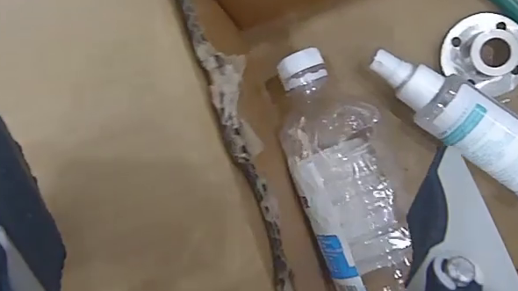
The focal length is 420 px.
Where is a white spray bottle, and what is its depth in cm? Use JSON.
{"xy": [499, 142], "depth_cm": 24.5}
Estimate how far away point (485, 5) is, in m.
0.28
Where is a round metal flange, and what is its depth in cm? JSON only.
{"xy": [487, 48], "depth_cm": 27.5}
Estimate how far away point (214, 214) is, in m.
0.15
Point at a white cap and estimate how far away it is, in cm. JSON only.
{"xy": [417, 84], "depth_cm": 26.0}
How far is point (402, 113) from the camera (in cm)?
29.3
